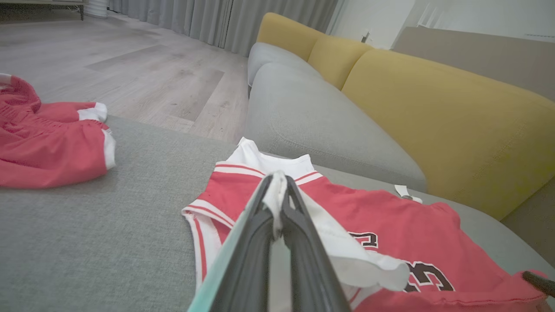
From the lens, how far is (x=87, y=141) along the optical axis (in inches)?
7.49

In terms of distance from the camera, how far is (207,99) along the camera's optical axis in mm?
1414

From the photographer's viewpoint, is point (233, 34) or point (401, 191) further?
point (233, 34)

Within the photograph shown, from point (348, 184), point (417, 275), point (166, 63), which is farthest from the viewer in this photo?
point (166, 63)

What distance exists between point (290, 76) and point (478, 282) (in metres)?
1.055

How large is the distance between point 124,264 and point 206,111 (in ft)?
4.049

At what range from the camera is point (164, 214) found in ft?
0.627

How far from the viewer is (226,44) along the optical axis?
3182 mm

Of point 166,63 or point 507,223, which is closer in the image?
point 507,223

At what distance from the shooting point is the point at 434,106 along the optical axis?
0.772m

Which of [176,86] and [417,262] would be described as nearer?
[417,262]

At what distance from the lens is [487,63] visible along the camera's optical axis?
0.917 metres

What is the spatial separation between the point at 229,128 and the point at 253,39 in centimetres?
261.1

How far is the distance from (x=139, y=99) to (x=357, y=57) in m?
1.398

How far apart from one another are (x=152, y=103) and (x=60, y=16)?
1898 millimetres

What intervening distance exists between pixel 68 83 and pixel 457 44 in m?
2.011

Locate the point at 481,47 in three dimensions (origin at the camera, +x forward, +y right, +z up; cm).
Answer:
(95.5, 97.2, 56.5)

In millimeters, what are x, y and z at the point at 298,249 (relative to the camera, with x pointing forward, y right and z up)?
(69, 7, -28)

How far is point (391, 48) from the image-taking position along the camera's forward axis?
1609 millimetres

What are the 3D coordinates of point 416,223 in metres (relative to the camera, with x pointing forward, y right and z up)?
(0.306, 0.204, -0.086)

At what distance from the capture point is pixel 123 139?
0.873ft

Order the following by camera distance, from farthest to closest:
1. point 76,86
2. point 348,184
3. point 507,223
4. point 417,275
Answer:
point 76,86
point 507,223
point 348,184
point 417,275

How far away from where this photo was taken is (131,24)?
2.502m
